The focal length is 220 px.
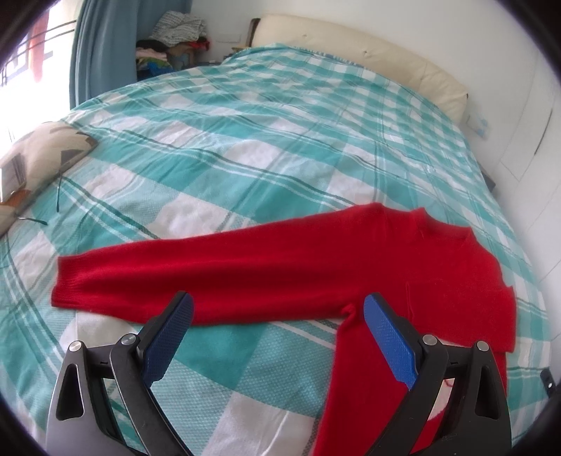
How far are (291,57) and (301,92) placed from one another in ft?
1.857

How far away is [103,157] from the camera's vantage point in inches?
11.37

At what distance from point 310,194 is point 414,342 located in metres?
0.243

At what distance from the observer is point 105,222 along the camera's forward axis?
206 mm

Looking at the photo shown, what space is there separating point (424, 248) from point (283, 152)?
0.899 ft

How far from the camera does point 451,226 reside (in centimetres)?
30.6

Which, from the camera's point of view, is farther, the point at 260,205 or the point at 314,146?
the point at 314,146

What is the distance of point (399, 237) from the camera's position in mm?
266

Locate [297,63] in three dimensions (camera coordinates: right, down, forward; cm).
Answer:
(11.7, -101.1, 99.6)

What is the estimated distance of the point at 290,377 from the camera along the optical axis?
0.149m

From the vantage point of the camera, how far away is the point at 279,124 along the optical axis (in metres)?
0.445

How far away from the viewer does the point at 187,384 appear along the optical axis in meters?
0.128

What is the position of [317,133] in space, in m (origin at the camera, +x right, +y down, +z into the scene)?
(0.093, -0.234, 0.461)

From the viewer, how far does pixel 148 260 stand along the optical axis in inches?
7.35

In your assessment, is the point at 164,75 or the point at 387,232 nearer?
the point at 387,232

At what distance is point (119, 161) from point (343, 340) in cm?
41.5

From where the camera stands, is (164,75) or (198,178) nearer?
(198,178)

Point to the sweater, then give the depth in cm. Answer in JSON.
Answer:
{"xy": [280, 274], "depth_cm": 20.7}
